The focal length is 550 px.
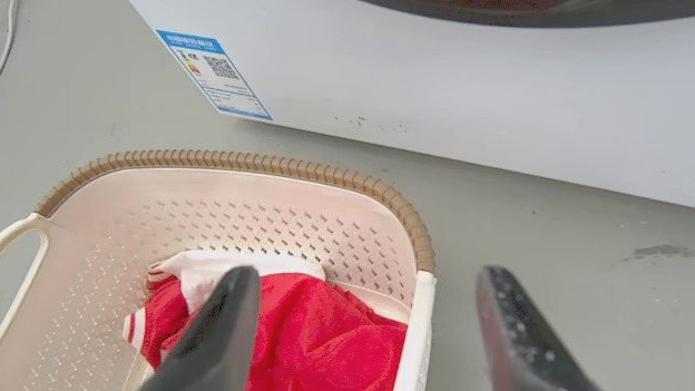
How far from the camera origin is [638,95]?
330mm

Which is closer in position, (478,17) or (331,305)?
(478,17)

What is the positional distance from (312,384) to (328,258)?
0.11 meters

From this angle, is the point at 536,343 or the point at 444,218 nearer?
the point at 536,343

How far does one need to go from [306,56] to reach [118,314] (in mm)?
268

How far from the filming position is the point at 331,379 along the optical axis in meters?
0.36

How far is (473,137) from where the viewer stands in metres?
0.44

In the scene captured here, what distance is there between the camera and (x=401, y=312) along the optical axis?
434mm

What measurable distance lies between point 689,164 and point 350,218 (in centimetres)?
22.9

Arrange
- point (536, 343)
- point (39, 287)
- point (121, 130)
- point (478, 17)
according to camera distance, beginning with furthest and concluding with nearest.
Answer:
point (121, 130)
point (39, 287)
point (478, 17)
point (536, 343)

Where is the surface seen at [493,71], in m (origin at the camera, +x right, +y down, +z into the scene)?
(0.094, -0.079, 0.364)

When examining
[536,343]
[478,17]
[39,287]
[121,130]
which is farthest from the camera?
[121,130]

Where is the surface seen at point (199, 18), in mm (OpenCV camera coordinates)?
(-116, -138, 451)

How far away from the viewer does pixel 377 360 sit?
1.186ft

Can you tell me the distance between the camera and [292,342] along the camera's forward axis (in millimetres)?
385

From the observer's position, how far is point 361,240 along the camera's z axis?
0.40 metres

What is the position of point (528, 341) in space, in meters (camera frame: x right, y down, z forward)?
(0.029, 0.024, 0.087)

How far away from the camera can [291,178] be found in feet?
1.25

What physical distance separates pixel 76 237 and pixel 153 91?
32.8 cm

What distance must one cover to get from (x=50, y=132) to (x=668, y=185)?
2.336ft

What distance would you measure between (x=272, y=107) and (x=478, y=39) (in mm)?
243

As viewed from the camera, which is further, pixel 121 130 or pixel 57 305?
pixel 121 130

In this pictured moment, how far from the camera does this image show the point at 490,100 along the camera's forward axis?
0.39 m
